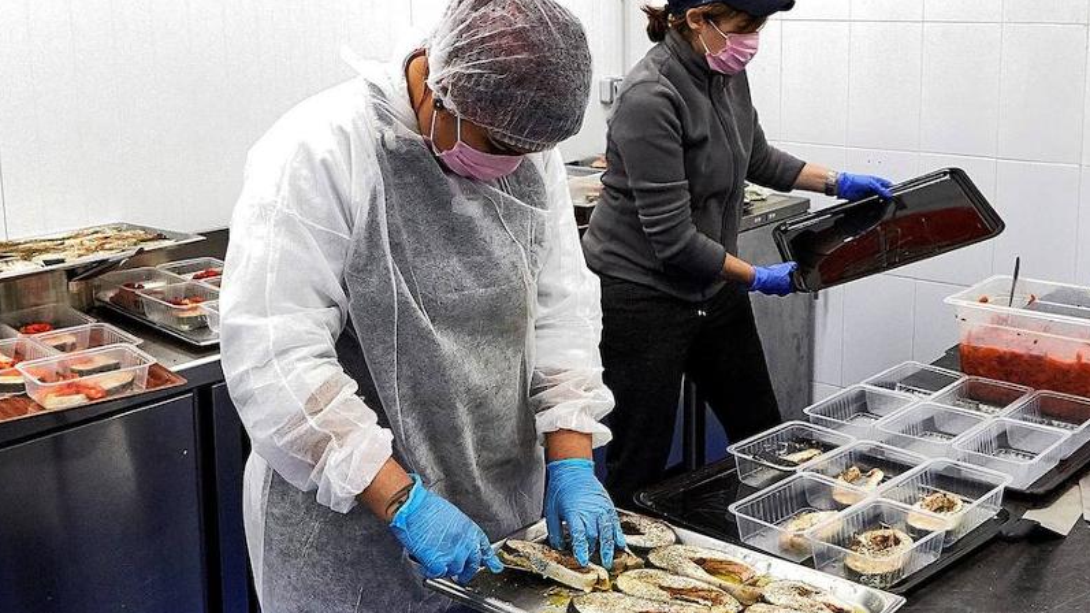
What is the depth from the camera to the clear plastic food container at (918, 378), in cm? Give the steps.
Edge pixels: (862, 383), (962, 374)
True span across the view ≈ 19.1 cm
Apparent span = √((962 − 862)² + (383 − 374)²) = 100 px
Focal length ≈ 1190 px
Distance = focal length × true span / apparent span = 1190 × 19.1 / 100 = 227.3 cm
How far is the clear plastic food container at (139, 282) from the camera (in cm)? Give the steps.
Edge pixels: (95, 280), (183, 280)
True span across the view ≈ 19.4 cm
Apparent span = 183 − 95 = 88 px
Distance = focal length × true span / apparent span = 1190 × 19.4 / 88 = 262.3 cm
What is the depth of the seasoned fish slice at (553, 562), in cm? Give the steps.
Edge pixels: (498, 549), (609, 584)
True span across the view ≈ 15.5 cm
Apparent span = √((609 − 498)² + (584 − 549)²) = 116 px
Distance = focal length × true span / apparent span = 1190 × 15.5 / 116 = 159.0 cm
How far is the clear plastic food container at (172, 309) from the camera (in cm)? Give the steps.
Edge pixels: (135, 293), (218, 297)
True span across the view ≈ 17.5 cm
Apparent span = √((218 − 135)² + (297 − 293)²) = 83 px
Distance = focal length × true span / apparent span = 1190 × 17.5 / 83 = 250.9 cm
